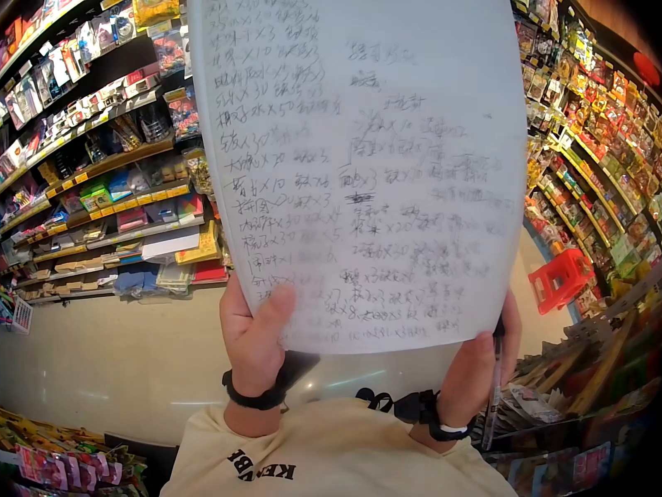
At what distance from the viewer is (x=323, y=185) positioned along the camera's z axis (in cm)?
12.6

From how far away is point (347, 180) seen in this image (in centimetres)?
12.6

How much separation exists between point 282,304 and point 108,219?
65.21 inches

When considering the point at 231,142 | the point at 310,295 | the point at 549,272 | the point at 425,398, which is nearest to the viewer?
the point at 231,142

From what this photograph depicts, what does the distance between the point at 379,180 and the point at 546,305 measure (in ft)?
8.398

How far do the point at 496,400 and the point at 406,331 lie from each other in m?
0.108

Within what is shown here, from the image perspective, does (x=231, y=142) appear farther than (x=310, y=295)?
No

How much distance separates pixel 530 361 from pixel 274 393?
137.3 cm

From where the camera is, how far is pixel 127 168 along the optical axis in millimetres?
968

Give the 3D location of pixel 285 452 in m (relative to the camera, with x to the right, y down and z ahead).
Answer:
(-0.049, 0.239, 0.222)

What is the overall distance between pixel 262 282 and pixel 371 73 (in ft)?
0.433

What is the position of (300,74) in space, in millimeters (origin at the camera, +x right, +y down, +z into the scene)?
(-13, -80, 96)

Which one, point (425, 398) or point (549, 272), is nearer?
point (425, 398)

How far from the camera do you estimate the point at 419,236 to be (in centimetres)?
14.2

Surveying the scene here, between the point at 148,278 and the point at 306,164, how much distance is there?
182.1 centimetres

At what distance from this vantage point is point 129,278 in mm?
1433

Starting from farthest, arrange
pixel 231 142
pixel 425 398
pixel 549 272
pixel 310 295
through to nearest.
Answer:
1. pixel 549 272
2. pixel 425 398
3. pixel 310 295
4. pixel 231 142

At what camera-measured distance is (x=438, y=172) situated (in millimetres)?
126

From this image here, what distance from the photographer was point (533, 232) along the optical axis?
2.156 meters

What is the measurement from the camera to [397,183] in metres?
0.129

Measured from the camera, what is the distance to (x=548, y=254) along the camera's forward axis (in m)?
2.053

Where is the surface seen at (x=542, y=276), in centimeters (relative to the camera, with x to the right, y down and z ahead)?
(205.5, 28.2, 180.5)
